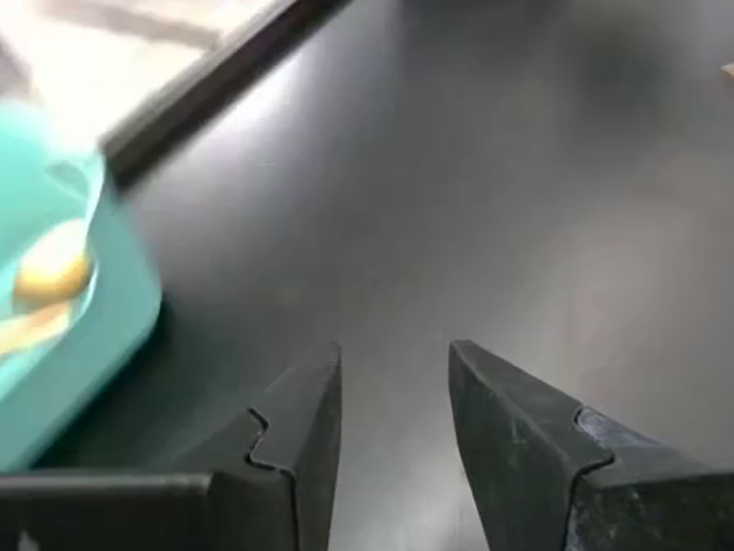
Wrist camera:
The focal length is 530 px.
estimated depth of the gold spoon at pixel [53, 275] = 272 mm
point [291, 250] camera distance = 272 mm
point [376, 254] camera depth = 259 mm
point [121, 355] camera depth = 238 mm
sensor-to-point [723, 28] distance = 302 mm
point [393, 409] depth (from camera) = 210 mm
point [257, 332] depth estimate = 246 mm
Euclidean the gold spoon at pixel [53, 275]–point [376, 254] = 171 mm
